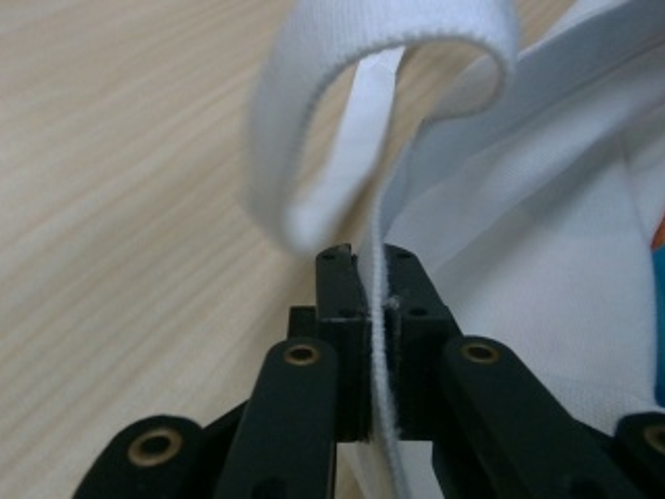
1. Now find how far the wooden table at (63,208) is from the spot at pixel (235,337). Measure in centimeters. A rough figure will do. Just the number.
9
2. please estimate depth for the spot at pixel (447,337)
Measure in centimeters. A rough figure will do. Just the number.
8
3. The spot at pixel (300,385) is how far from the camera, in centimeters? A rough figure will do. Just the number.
6
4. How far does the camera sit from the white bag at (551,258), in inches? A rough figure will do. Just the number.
8
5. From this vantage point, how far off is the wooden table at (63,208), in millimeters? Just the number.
184
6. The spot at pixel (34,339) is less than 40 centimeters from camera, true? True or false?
true
